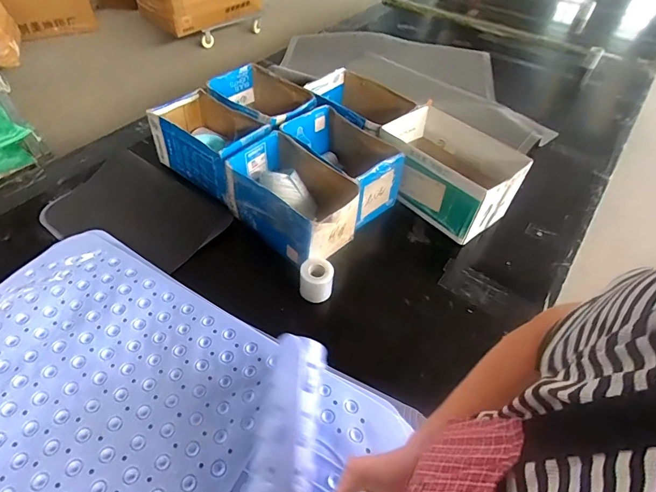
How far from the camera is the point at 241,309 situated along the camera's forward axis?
0.91 meters

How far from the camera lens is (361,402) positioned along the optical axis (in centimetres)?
63.7

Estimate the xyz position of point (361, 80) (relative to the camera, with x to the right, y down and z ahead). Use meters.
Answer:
(0.094, -0.483, 1.142)

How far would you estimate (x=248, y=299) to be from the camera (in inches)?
35.75

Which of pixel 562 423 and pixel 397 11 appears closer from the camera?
pixel 562 423

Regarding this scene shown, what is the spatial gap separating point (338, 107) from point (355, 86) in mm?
200

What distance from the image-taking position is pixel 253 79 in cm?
116.9

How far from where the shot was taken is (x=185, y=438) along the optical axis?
572 mm

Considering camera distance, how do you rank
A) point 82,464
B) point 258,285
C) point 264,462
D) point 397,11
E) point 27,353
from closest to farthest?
1. point 264,462
2. point 82,464
3. point 27,353
4. point 258,285
5. point 397,11

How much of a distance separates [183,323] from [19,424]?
27.7 cm

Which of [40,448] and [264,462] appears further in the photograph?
[40,448]

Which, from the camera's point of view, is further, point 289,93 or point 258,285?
point 289,93

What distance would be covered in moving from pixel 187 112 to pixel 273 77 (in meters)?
0.27

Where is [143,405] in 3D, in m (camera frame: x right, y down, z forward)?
(-0.292, 0.251, 0.596)

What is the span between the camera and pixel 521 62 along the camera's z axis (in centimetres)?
172.0

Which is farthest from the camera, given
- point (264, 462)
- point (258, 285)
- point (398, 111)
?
point (398, 111)

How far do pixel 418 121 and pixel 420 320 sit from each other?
1.737 feet

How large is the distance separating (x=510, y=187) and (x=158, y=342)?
0.78 metres

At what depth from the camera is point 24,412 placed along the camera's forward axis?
571 millimetres

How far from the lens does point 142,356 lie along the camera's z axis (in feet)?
2.14

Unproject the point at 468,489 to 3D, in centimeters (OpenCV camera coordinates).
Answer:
(9.9, 17.2, 28.2)

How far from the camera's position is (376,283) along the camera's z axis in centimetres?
81.0

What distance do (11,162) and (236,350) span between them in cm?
202.8
